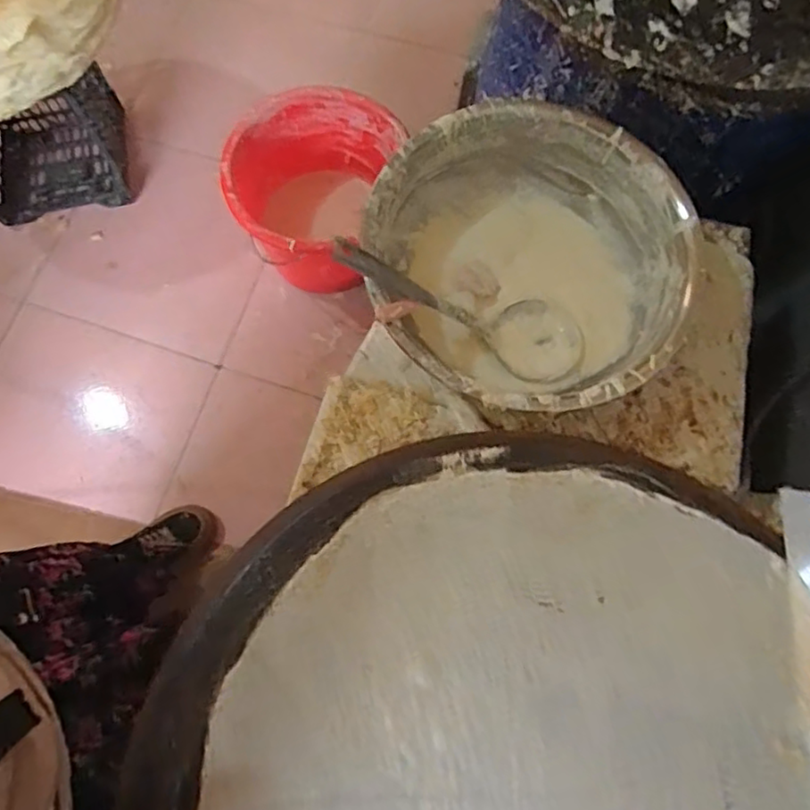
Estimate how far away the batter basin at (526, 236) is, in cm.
80.2
